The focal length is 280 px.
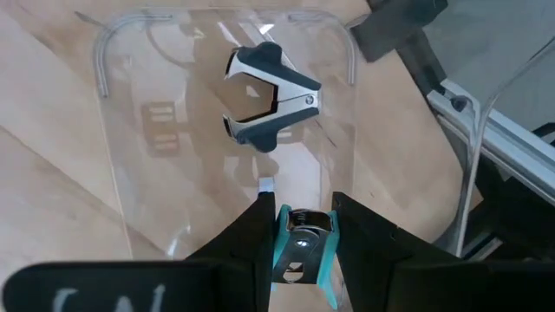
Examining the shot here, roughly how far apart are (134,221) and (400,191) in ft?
0.602

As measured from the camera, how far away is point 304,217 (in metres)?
0.095

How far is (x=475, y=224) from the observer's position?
0.736 ft

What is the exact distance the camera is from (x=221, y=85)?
161 millimetres

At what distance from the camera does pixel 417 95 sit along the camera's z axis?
0.190 meters

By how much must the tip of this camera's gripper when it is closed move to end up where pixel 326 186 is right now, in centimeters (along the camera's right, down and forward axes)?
(2.2, 0.0, 8.4)

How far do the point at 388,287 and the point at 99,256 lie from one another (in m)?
0.180

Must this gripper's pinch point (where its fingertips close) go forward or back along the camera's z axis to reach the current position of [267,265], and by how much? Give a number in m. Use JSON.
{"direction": "back", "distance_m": 0.028}

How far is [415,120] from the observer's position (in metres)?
0.195

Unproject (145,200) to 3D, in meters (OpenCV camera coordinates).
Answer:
(-0.082, 0.025, 0.170)

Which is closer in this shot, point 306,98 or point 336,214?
point 336,214

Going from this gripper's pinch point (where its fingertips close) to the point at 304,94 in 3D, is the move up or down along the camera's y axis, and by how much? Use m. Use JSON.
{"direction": "up", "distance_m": 0.055}

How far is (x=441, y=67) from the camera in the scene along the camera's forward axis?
188 millimetres

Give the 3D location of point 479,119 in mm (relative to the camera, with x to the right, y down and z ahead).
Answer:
(131, -26, 182)

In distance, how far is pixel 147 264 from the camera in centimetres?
3.7

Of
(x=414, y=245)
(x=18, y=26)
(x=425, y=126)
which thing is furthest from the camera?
(x=425, y=126)

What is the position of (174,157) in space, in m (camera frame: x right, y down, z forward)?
(-0.062, -0.001, 0.166)

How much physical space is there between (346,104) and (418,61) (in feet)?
0.184

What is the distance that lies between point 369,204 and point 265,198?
5.10 inches

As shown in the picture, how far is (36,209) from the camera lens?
159 millimetres

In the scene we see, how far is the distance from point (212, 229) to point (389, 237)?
0.452 feet

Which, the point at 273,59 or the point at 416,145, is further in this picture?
the point at 416,145

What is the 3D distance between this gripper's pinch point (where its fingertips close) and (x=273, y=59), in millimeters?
77

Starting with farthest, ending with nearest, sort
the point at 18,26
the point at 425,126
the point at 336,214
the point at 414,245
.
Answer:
the point at 425,126, the point at 18,26, the point at 336,214, the point at 414,245

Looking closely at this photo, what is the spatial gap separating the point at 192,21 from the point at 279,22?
0.157 ft

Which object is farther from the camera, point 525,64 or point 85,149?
point 525,64

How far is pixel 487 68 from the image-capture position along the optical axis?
0.196 metres
